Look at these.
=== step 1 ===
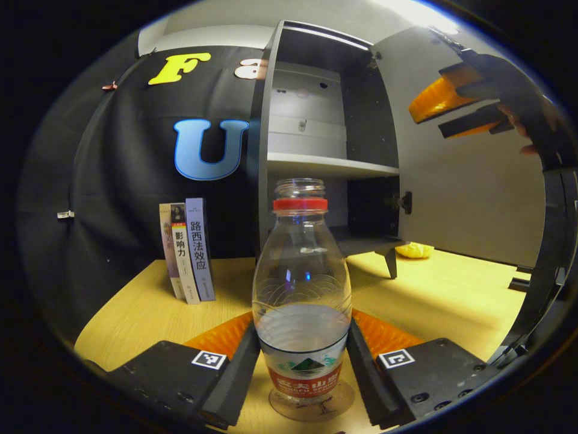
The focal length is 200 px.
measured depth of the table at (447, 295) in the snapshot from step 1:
32.2 centimeters
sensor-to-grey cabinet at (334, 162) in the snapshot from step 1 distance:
34.7 centimeters
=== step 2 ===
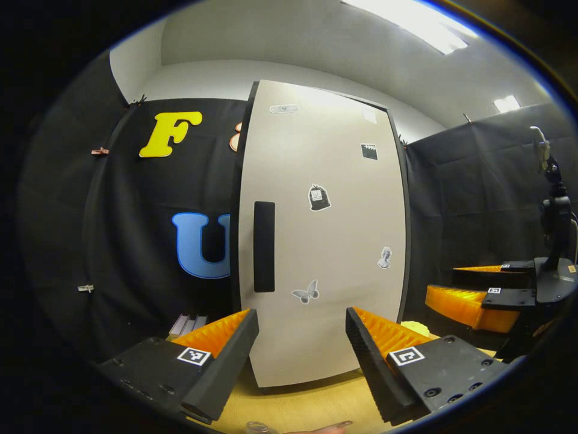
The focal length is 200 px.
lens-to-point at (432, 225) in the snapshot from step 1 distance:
34.6 centimeters
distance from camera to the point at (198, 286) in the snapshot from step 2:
66.0 centimeters
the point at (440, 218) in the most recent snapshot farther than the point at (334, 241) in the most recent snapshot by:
61.6 centimeters
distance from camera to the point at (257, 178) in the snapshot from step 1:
34.0 centimeters
